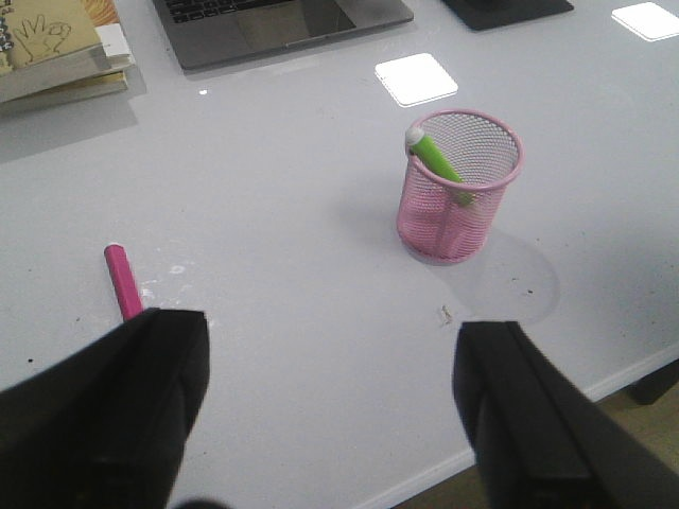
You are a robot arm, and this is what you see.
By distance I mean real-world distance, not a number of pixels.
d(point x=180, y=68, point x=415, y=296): 15 inches
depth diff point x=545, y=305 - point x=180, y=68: -7 inches
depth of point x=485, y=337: 4 inches
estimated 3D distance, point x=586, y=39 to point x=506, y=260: 15 inches
